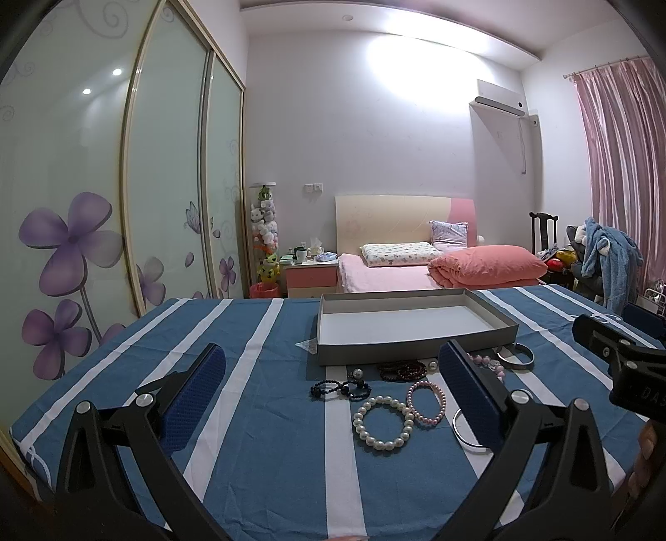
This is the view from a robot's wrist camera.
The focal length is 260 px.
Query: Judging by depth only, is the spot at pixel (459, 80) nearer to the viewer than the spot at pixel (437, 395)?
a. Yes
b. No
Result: b
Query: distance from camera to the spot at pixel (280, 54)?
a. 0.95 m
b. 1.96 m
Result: b
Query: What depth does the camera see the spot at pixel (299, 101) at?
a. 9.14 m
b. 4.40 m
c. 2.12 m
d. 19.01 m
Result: c
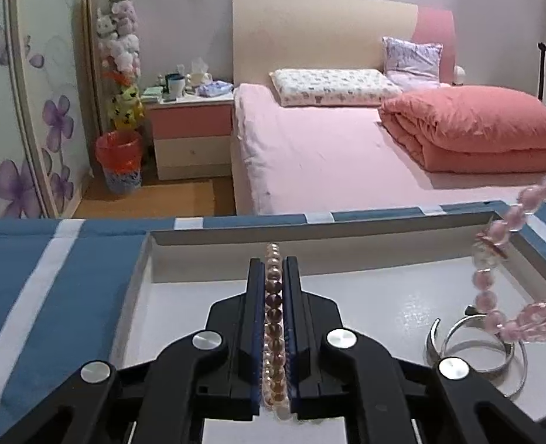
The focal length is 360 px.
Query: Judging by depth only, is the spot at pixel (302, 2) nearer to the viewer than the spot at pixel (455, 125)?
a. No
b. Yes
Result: a
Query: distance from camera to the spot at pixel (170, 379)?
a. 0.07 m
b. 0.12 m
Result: a
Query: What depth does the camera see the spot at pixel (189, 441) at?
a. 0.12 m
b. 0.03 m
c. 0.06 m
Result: c
